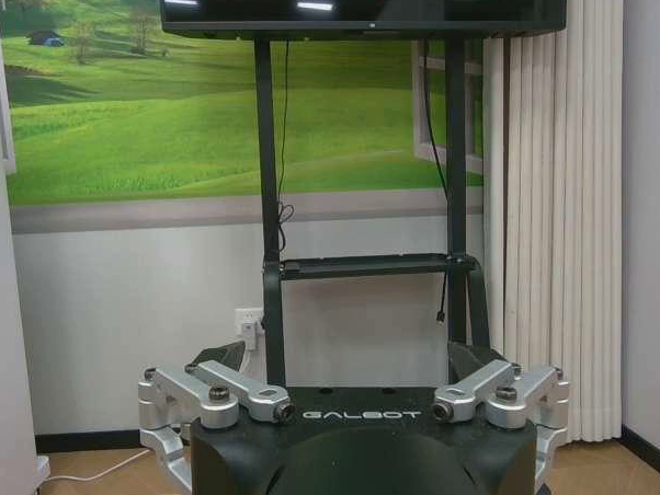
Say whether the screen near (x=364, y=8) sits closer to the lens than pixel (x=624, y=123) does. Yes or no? Yes.
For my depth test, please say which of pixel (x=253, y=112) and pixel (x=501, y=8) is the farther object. Pixel (x=253, y=112).
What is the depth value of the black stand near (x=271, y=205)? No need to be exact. 116 cm.
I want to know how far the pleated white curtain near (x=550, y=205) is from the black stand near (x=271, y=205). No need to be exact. 78 cm.
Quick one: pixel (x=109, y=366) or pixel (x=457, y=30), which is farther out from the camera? Pixel (x=109, y=366).
